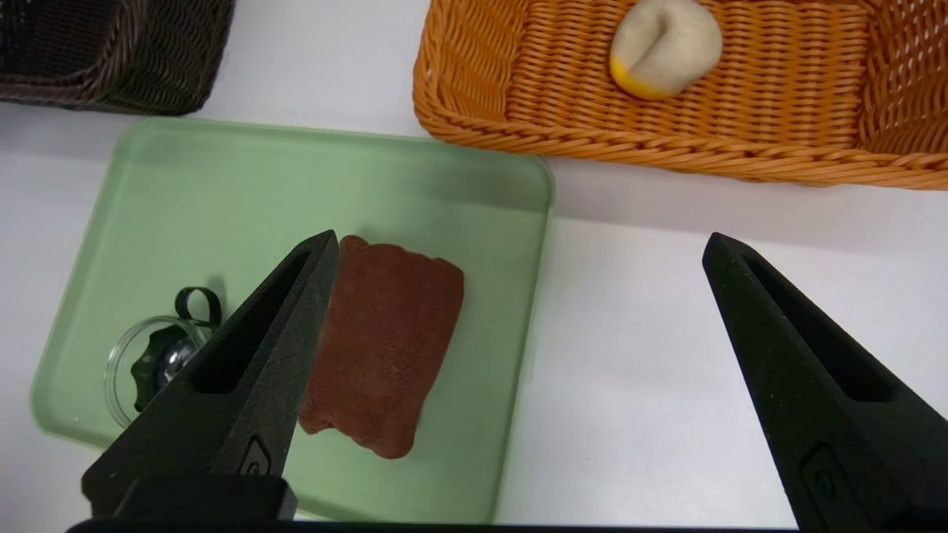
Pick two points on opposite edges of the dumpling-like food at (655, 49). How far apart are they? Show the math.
Actual size: about 6.6 cm
Edges: (610, 49), (721, 49)
Apparent size = 721 - 610 = 111 px
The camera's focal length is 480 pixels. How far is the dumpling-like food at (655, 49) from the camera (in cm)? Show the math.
Distance from the camera = focal length * actual size / apparent size = 480 * 6.6 / 111 = 28.5 cm
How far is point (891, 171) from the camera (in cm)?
21.3
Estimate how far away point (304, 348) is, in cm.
9.5
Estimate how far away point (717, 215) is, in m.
0.314
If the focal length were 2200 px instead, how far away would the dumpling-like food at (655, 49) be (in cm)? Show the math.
Distance from the camera = focal length * actual size / apparent size = 2200 * 6.6 / 111 = 130.8 cm
